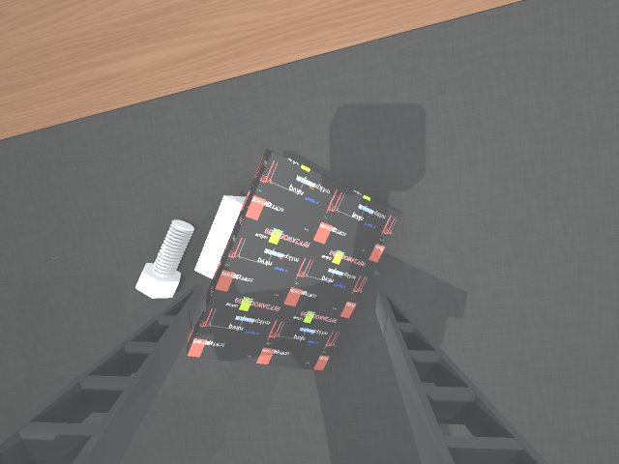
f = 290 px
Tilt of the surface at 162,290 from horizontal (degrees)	59°
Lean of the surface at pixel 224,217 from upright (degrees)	90°
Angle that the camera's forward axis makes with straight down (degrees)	10°
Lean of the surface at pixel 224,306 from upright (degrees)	57°
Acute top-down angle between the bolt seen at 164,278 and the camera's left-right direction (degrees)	62°
